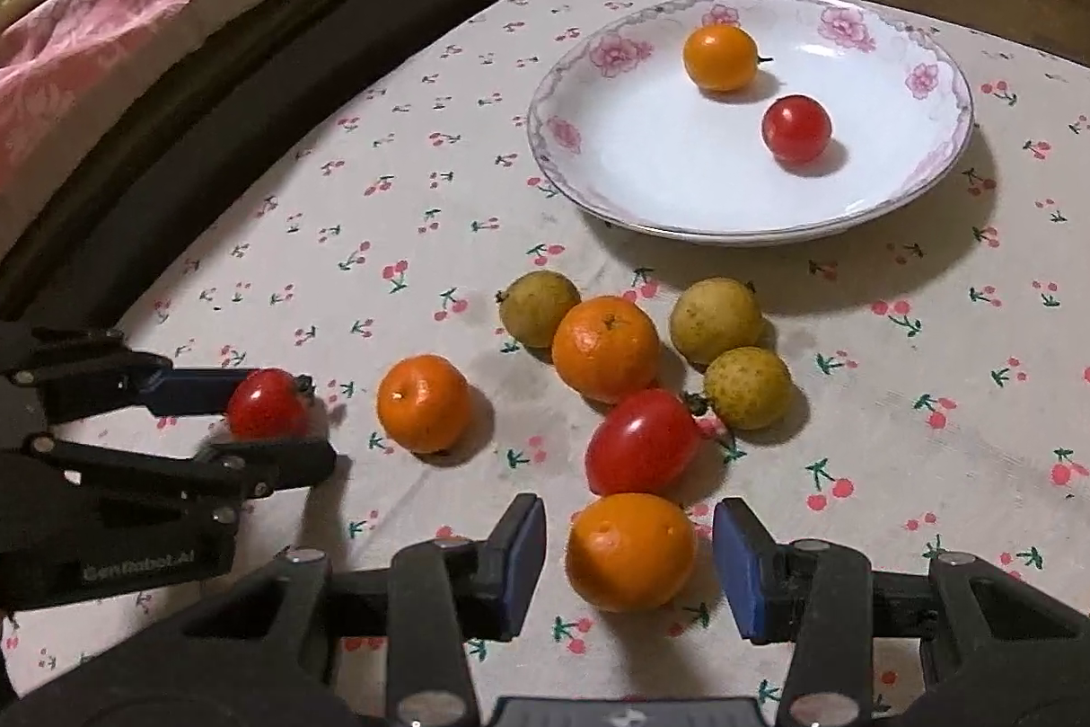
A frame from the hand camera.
If every pixel's x is replaced by image width minus x, does the round tomato @ x=268, y=403 then sit to the left or right of the red tomato @ x=647, y=439?
Answer:
right
If the round tomato @ x=268, y=403 is going to bump into the red tomato @ x=647, y=439 by moving sideways, it has to move which way in the picture, left or right?
Answer:
right
